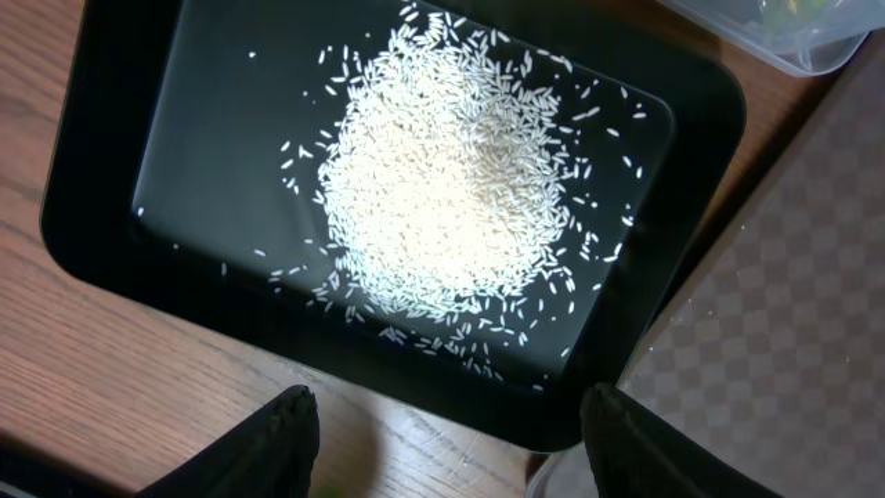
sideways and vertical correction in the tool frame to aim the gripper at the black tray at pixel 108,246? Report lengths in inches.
Left 6.7 in, down 1.0 in.

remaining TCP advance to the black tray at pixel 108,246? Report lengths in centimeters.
13.2 cm.

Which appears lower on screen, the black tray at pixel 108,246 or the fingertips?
The fingertips.

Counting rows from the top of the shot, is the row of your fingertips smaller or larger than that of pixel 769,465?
Smaller.

